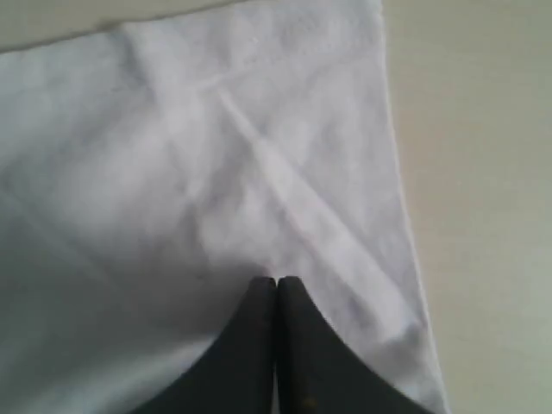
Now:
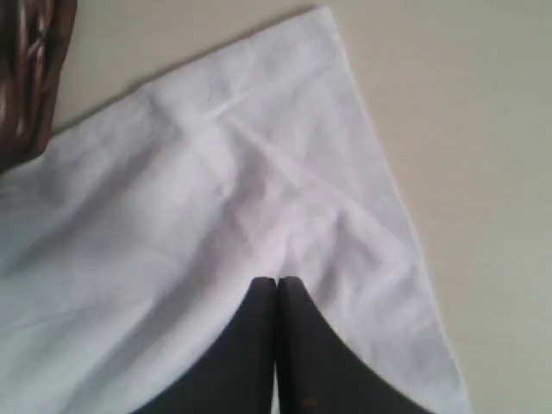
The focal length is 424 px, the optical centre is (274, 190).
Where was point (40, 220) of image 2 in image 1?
out of view
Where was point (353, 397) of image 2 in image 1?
on the gripper
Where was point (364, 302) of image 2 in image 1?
[364, 150]
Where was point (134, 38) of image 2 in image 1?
out of view
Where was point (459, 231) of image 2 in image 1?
[478, 61]
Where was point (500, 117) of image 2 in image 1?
out of view
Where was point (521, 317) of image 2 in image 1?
out of view
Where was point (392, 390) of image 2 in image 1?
on the gripper
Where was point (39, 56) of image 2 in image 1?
out of view
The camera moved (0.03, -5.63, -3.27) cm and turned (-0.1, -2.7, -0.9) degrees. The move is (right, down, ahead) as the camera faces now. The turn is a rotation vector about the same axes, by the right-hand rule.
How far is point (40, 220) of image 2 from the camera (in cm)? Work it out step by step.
Match in image 1: out of view, so can't triangulate
Depth by eye: about 17.1 cm
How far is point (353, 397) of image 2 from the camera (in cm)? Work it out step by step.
Match in image 1: it moves with the camera, so can't triangulate
Depth by eye: about 6.5 cm
